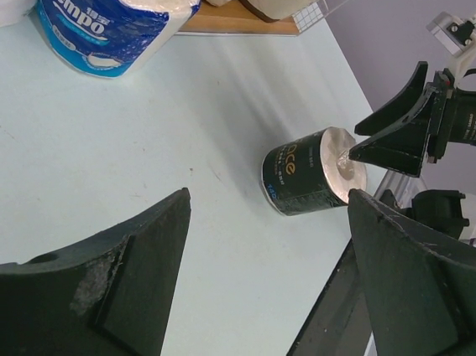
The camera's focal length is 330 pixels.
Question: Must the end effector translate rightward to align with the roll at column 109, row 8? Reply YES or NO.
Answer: NO.

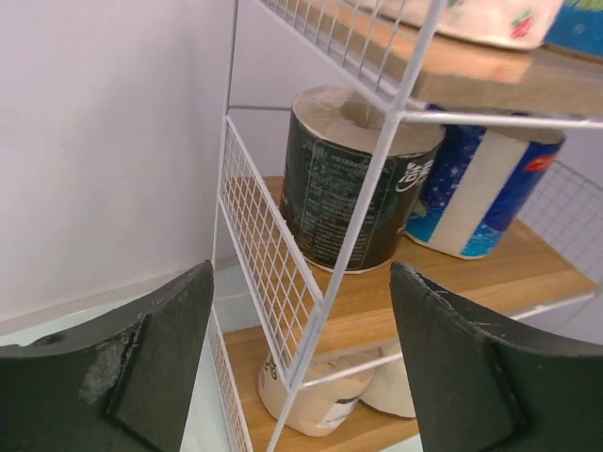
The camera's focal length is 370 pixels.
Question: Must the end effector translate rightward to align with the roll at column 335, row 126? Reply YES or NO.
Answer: YES.

